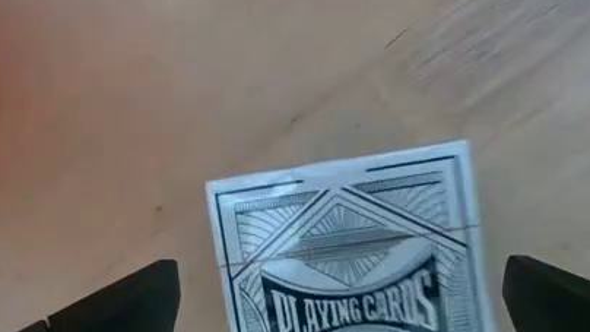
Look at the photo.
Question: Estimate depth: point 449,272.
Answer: Maybe 4.5 in.

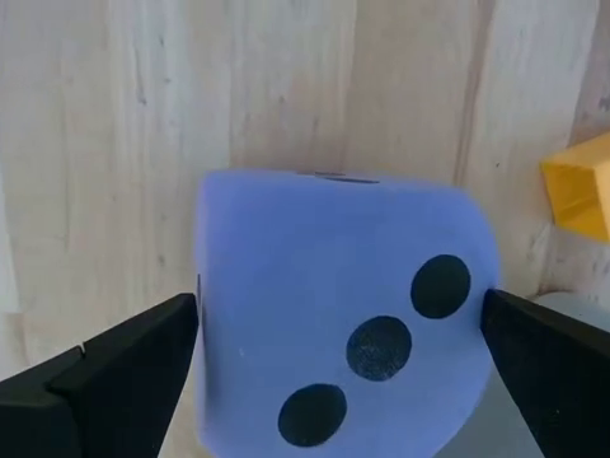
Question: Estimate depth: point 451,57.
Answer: Maybe 6.3 in.

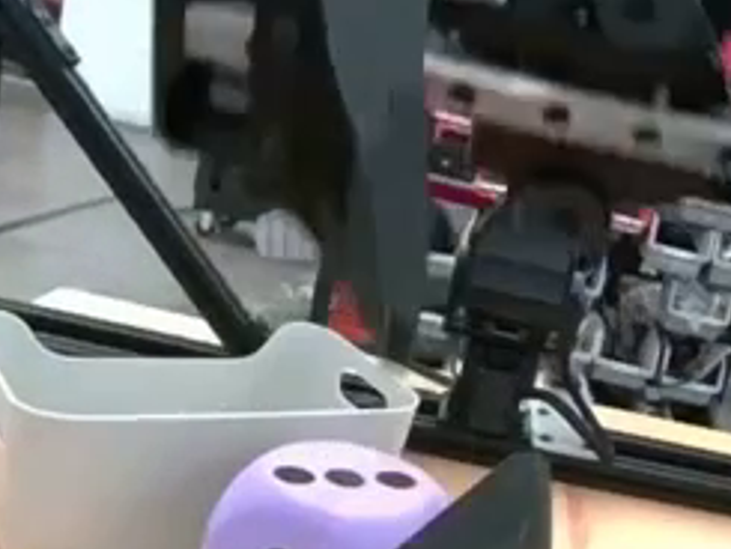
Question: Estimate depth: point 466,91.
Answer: Maybe 7.9 in.

